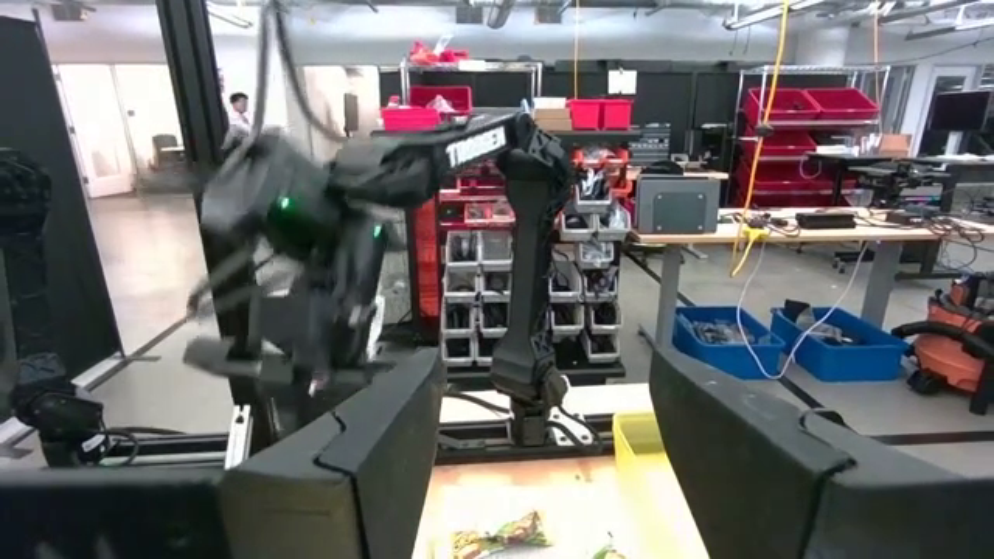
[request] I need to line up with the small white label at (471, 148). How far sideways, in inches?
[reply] left 1.5 inches
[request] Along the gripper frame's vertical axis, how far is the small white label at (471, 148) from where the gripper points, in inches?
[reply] up 0.3 inches
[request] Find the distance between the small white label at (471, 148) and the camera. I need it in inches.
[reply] 18.7 inches
